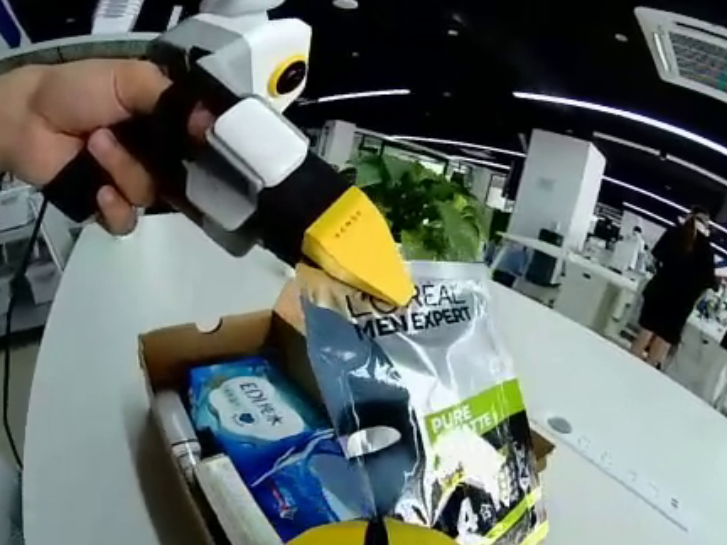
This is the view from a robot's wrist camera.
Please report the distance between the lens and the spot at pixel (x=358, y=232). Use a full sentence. The camera's distance to the spot at pixel (x=358, y=232) comes out to 12.3 cm.
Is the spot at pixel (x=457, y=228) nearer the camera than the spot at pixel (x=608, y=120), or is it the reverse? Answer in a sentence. Of the two, the spot at pixel (x=457, y=228) and the spot at pixel (x=608, y=120), the one nearest the camera is the spot at pixel (x=457, y=228).
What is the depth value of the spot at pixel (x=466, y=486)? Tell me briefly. The spot at pixel (x=466, y=486) sits 11.7 cm from the camera.
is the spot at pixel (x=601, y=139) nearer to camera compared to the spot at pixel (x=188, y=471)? nope
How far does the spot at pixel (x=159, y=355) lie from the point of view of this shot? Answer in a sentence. The picture puts the spot at pixel (x=159, y=355) at a depth of 30.4 cm.
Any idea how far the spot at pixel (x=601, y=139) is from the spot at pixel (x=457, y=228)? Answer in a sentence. The segment joining the spot at pixel (x=601, y=139) and the spot at pixel (x=457, y=228) has a length of 557.4 cm.
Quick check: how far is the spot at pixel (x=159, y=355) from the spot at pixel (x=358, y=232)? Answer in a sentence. The distance of the spot at pixel (x=159, y=355) from the spot at pixel (x=358, y=232) is about 28.3 cm.
